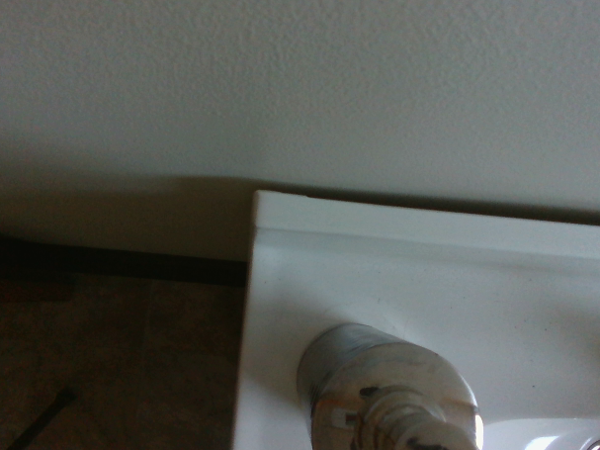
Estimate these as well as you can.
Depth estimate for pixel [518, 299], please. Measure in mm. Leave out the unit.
380
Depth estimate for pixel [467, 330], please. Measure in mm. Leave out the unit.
376
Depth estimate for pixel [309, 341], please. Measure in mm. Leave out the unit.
368
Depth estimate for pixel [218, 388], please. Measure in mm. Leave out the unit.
1197
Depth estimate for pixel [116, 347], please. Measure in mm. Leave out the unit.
1197
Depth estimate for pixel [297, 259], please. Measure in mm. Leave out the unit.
371
